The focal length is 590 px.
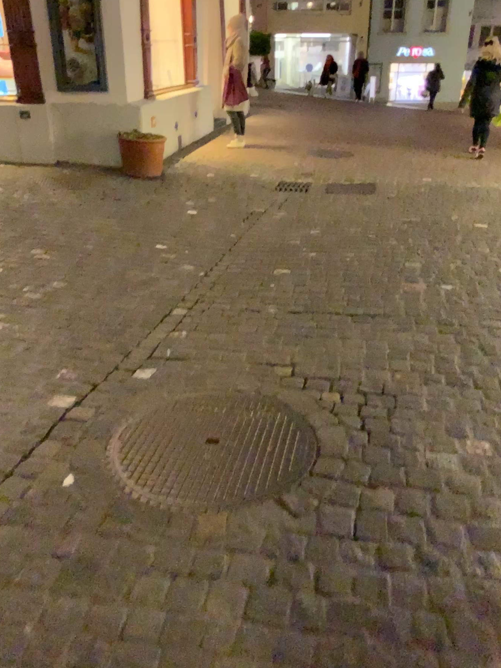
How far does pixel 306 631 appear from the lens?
55.0 inches

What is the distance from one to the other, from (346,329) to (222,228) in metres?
2.06

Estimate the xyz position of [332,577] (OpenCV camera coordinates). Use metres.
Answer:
(0.21, 0.64, 1.55)

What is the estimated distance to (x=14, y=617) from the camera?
1.45m

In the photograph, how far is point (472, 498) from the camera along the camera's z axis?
5.95 feet

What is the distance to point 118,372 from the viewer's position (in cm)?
259

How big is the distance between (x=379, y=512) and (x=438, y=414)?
636mm

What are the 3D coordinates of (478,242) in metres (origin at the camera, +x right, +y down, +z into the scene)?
(1.70, -0.68, 4.44)

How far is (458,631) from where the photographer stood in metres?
1.40

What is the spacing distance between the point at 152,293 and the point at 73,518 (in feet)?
6.10

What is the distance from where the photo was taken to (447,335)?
115 inches

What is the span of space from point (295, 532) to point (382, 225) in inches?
142

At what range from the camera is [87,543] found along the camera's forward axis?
1656mm

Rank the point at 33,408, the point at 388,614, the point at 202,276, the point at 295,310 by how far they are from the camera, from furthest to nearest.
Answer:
the point at 202,276 → the point at 295,310 → the point at 33,408 → the point at 388,614

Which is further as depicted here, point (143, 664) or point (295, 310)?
point (295, 310)

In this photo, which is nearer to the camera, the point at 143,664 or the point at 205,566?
the point at 143,664

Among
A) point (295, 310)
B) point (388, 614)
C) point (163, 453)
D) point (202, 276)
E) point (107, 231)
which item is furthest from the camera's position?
point (107, 231)

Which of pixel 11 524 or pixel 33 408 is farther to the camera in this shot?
pixel 33 408

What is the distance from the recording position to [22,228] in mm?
4507

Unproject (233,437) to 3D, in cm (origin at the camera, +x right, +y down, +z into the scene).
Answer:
(-6, 37, 213)

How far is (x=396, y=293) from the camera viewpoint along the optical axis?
3.44 m

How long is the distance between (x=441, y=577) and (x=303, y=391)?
101 centimetres

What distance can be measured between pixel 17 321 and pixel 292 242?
2.13 meters
